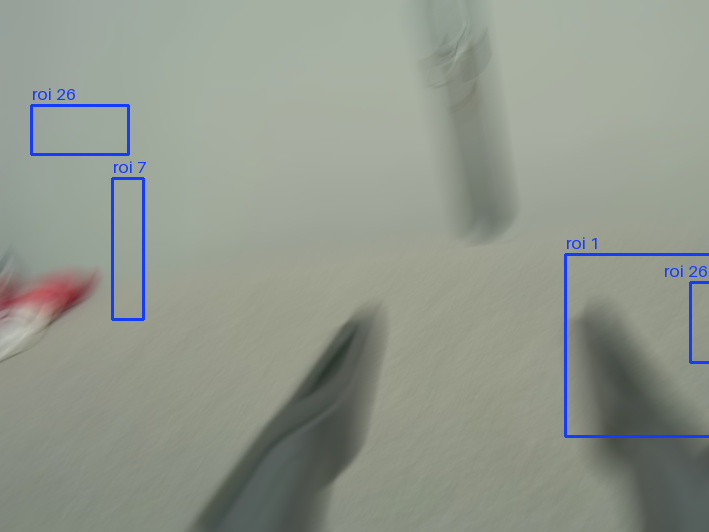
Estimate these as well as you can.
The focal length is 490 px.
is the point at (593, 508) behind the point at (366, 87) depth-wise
No.
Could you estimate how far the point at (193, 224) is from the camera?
Around 93.2 cm.
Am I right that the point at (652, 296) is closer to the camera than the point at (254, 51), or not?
Yes.
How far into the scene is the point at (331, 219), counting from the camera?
I'd estimate 83.2 cm.
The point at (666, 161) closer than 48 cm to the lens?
No.
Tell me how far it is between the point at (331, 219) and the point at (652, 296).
Just about 59.9 cm.
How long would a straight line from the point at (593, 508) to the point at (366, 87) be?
It's about 63.3 cm.
